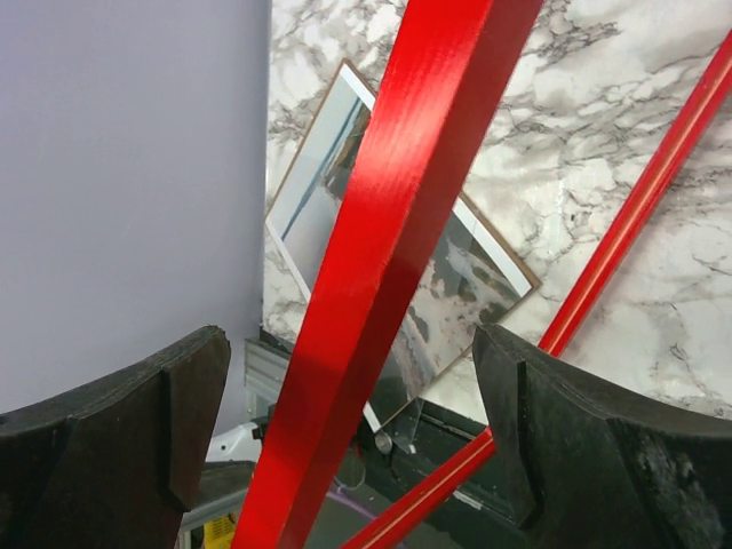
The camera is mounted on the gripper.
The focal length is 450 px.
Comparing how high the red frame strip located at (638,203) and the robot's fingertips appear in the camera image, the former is higher.
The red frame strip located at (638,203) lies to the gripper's right.
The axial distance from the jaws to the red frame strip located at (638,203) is 16.5 centimeters.
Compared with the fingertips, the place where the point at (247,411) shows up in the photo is lower.
